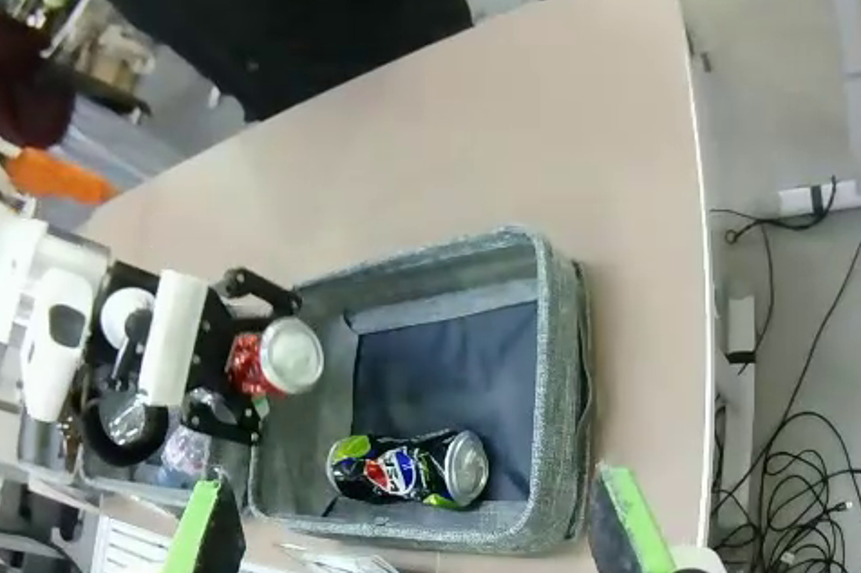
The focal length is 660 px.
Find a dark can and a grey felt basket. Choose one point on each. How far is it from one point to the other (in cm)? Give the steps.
Dark can: pixel (438, 469), depth: about 48.8 cm
Grey felt basket: pixel (507, 268), depth: about 51.7 cm
Offset across the image: about 16.4 cm
Depth offset = 51.7 - 48.8 = 2.9 cm
Total distance = sqrt(offset across the image^2 + depth offset^2) = sqrt(16.4^2 + 2.9^2) = 16.7 cm
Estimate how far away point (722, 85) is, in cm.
134.7
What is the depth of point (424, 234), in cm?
64.4
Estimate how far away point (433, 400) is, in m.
0.565
